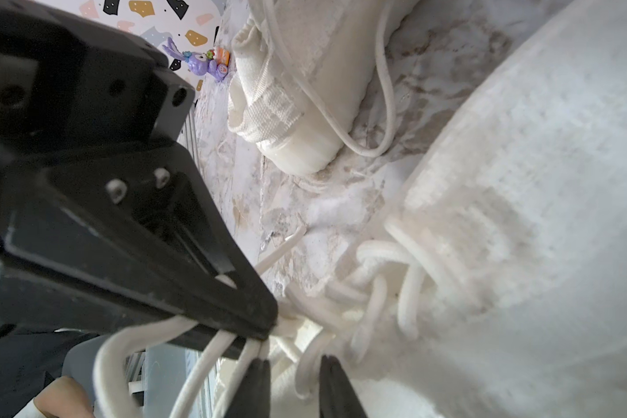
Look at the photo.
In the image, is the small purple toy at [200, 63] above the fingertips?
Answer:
Yes.
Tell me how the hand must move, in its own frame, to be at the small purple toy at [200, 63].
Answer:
I can touch the small purple toy at [200, 63] with my fingertips by moving 14.2 cm left, 6.3 cm up and 41.0 cm forward.
